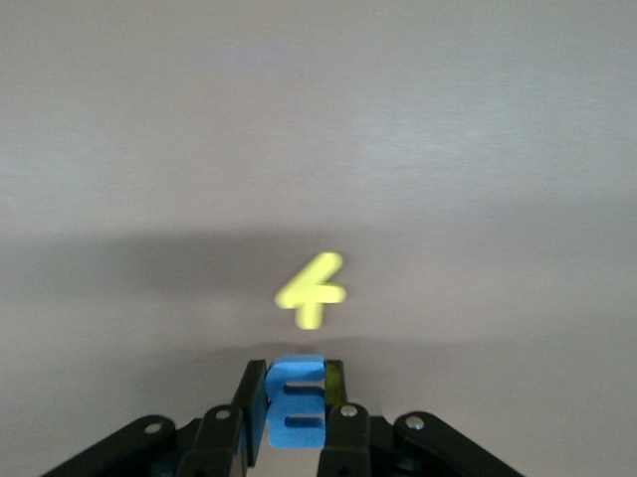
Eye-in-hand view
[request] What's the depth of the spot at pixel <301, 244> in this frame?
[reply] 179 millimeters
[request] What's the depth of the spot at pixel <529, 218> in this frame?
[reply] 181 millimeters
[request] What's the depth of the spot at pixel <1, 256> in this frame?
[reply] 177 millimeters
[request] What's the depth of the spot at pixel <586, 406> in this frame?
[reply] 191 millimeters
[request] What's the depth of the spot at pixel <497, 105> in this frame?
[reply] 175 millimeters
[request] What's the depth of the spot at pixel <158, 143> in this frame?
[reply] 173 millimeters
